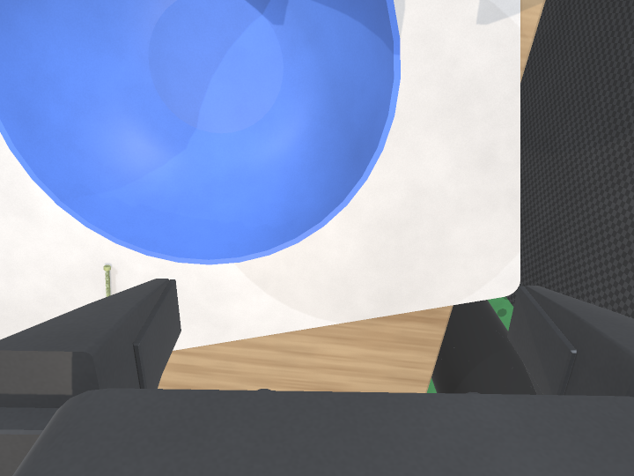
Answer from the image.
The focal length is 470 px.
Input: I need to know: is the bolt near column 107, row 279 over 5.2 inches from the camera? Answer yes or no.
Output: Yes
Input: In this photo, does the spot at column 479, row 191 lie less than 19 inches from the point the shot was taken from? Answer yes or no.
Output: Yes
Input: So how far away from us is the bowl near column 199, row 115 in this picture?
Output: Roughly 11.1 inches
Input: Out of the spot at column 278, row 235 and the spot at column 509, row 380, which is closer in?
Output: The spot at column 278, row 235
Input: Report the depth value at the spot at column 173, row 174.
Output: Roughly 11.0 inches
